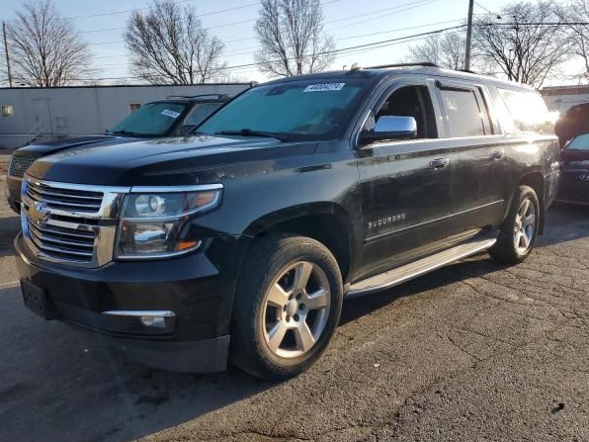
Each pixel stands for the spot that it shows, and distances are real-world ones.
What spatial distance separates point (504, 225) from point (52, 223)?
4.43 metres

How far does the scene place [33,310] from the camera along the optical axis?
3.09m

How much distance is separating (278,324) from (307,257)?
450 mm

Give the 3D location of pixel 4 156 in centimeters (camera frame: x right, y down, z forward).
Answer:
(-1471, -326, 2580)

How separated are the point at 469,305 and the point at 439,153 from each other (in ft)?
4.50

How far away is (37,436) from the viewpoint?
105 inches

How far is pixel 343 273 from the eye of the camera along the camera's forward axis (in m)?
3.58

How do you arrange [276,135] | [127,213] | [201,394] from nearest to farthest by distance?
[127,213] < [201,394] < [276,135]

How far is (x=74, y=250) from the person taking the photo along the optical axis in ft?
9.09

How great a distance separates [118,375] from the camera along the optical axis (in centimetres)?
331

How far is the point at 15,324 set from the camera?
13.5 feet

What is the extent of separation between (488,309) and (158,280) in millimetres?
3019

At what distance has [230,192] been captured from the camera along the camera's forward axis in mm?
2757

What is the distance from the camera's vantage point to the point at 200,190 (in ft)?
8.70

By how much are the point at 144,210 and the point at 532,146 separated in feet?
15.2

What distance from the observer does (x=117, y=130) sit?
27.3ft

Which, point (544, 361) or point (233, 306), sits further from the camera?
point (544, 361)

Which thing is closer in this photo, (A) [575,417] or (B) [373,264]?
(A) [575,417]

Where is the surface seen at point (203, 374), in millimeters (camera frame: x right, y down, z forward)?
(-597, 1000, 3328)

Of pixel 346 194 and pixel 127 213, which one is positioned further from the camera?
pixel 346 194

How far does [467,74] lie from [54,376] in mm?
4446

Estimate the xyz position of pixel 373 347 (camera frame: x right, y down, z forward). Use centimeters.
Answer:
(57, 91, 366)

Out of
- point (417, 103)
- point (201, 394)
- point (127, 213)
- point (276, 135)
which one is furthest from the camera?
point (417, 103)
